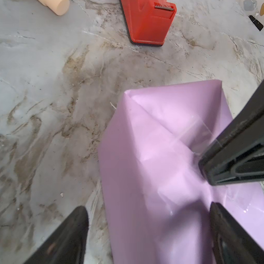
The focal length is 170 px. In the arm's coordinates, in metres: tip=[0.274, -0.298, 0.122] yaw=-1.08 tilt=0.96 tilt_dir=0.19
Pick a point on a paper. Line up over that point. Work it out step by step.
Paper: pixel (146, 168)
Where the gripper would land: (147, 218)
Offset right in the picture ~ -0.007 m
Offset up in the picture ~ 0.022 m
Picture right, in the arm's axes = (cos(yaw), sin(yaw)) = (cos(-1.08), sin(-1.08)) = (0.471, -0.882)
Picture up, in the arm's axes = (-sin(yaw), cos(yaw)) = (0.882, 0.471)
Move = offset right * picture right + offset up * picture up = -0.007 * (0.471, -0.882) + 0.022 * (0.882, 0.471) = (0.016, 0.017) m
New position = tip + move = (0.274, -0.298) + (0.016, 0.017) = (0.290, -0.281) m
Length of the move = sqrt(0.016**2 + 0.017**2) = 0.023 m
Already lined up (within 0.02 m)? 0.023 >= 0.02, so no
